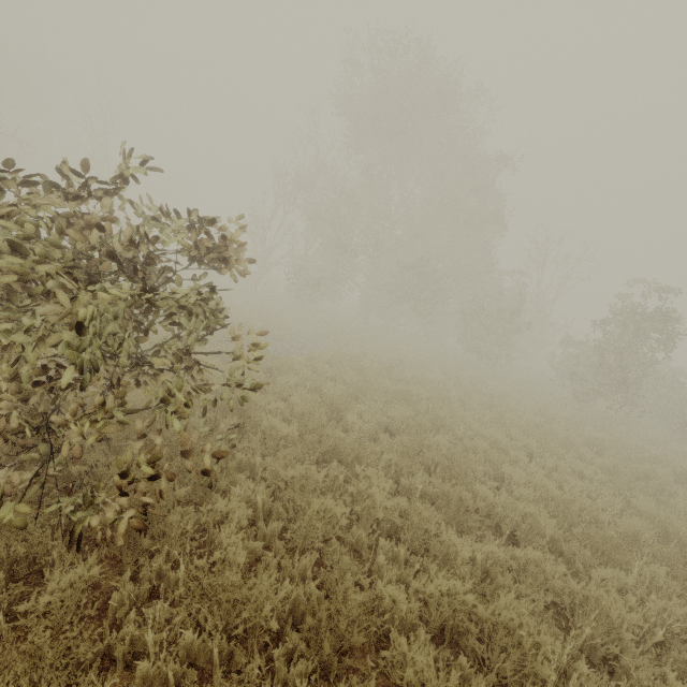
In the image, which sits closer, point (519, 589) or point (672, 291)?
point (519, 589)

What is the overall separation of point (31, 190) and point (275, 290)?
2820 cm

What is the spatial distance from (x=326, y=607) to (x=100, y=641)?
180 cm

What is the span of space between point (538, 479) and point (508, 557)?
237 cm

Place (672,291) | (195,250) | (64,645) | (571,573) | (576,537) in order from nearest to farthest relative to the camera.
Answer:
(64,645) < (195,250) < (571,573) < (576,537) < (672,291)

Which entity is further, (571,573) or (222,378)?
(222,378)

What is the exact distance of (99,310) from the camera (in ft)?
9.80

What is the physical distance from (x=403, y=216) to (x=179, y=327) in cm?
2280

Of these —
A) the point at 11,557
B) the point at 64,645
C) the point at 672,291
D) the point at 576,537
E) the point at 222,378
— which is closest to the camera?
the point at 64,645

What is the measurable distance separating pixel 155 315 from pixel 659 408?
2361 centimetres

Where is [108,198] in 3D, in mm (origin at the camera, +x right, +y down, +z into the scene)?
(-2406, -1492, 3523)

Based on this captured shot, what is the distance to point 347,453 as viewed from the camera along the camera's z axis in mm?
5633

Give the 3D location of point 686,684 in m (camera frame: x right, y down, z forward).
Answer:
(3.41, 3.39, 3.42)

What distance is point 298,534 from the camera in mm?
4020

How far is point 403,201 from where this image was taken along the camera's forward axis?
83.3ft

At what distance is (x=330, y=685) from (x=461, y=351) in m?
25.4

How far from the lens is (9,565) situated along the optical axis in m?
2.89

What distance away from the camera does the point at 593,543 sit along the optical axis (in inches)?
204

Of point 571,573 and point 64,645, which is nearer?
point 64,645

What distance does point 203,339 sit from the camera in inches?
220

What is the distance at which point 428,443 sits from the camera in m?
7.16

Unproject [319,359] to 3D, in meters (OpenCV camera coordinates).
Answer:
(-0.90, 0.58, 12.80)

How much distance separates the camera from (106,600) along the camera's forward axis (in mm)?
3020
